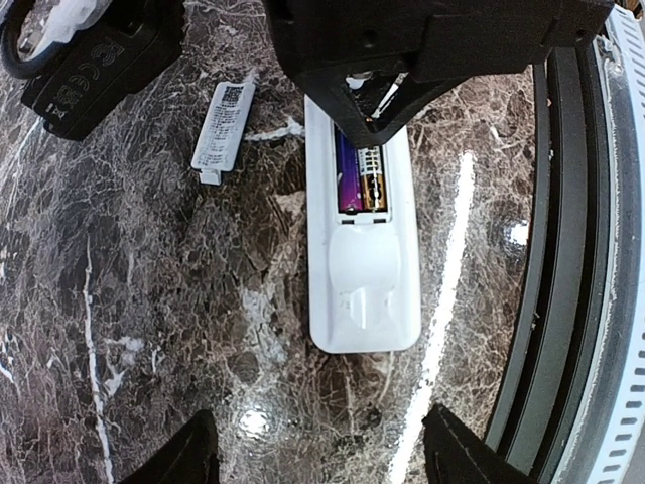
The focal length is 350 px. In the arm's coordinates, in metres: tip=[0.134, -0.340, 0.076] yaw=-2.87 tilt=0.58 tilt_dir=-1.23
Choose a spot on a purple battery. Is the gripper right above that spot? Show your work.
Purple battery: pixel (350, 202)
Going straight down, the gripper lands at: (327, 379)
Offset right in the picture ≈ 0.012 m
Offset up in the picture ≈ 0.080 m
Picture right, in the arm's axes = (cos(yaw), sin(yaw)) = (cos(-2.87), sin(-2.87)) = (-0.963, -0.268)
Picture up, in the arm's axes = (-sin(yaw), cos(yaw)) = (0.268, -0.963)
Move = offset right · picture right + offset up · picture up = 0.012 · (-0.963, -0.268) + 0.080 · (0.268, -0.963) = (0.010, -0.080) m
Target = tip + move = (0.134, -0.340) + (0.010, -0.080) = (0.144, -0.420) m
Distance to move = √(0.010² + (-0.080)²) = 0.081 m
Lined up (within 0.02 m)? 0.081 ≥ 0.02, so no
